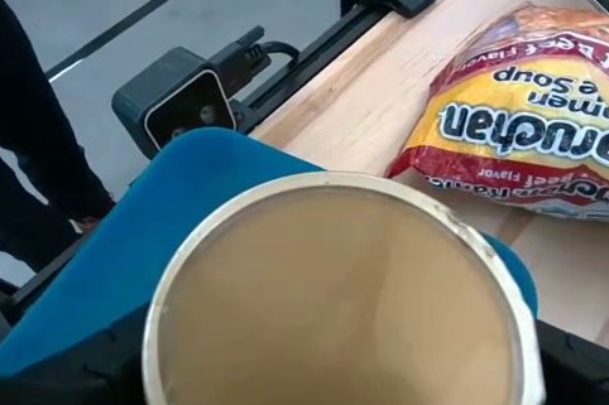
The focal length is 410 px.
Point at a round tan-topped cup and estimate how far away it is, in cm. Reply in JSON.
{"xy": [341, 338], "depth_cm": 7.5}
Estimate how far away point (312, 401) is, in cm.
7.7
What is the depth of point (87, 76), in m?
1.51
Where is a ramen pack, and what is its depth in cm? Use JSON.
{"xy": [550, 134], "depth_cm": 14.5}
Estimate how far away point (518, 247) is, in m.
0.18
